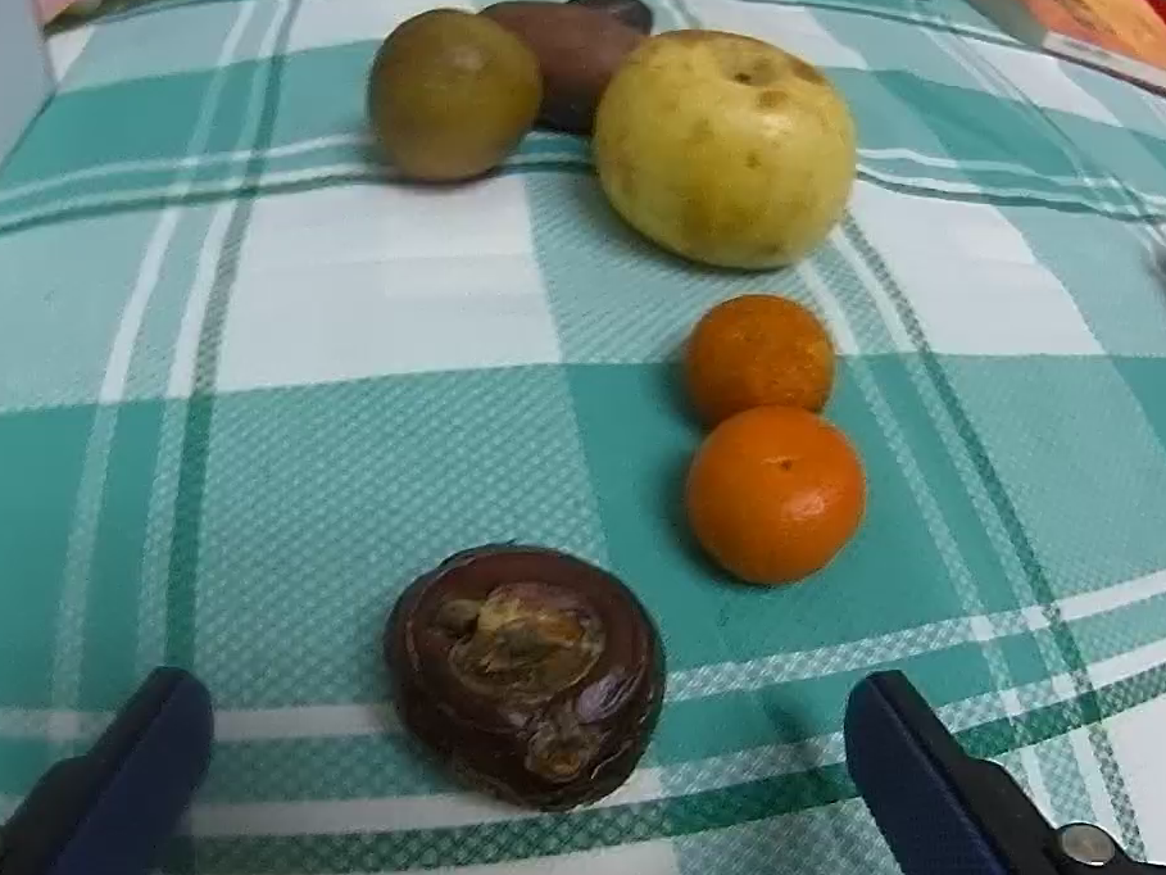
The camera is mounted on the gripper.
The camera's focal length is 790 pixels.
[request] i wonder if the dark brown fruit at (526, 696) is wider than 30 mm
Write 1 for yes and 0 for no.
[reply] 1
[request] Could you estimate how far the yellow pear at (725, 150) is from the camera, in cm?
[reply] 17 cm
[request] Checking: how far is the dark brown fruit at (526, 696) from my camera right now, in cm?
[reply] 11 cm
